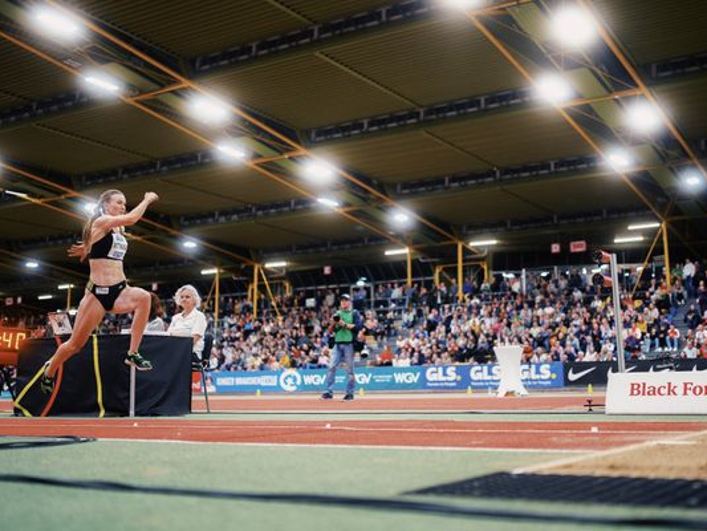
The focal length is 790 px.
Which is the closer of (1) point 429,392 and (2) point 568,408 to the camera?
(2) point 568,408

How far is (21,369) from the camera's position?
36.4 ft

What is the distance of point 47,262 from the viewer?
40.5 metres

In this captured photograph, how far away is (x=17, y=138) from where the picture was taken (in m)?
23.4

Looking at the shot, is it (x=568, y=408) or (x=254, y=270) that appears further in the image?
(x=254, y=270)

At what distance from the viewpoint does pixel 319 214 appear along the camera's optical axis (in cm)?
3139

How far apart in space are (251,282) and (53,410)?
32.3 metres

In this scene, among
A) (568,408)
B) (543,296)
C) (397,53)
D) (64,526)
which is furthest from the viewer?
(543,296)

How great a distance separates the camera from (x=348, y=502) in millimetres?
2611

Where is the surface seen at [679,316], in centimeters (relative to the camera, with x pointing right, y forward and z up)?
(1168, 2819, -183)

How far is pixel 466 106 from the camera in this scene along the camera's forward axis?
68.5 ft

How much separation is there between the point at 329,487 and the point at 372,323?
98.7 ft

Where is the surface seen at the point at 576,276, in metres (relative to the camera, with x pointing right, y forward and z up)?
(8.69, 30.70, -0.44)

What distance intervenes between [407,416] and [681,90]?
13.8 metres

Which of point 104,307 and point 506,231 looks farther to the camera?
point 506,231

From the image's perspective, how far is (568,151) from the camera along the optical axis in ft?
79.6

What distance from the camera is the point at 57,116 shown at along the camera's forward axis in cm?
2104

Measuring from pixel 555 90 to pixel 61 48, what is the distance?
11.3 metres

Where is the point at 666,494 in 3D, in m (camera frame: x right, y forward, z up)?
(1.04, 2.62, -0.76)

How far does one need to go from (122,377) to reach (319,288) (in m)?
32.4

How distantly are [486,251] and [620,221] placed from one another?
731 cm

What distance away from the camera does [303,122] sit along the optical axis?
2278cm

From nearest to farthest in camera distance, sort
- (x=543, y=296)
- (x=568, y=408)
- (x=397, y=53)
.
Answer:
(x=568, y=408), (x=397, y=53), (x=543, y=296)
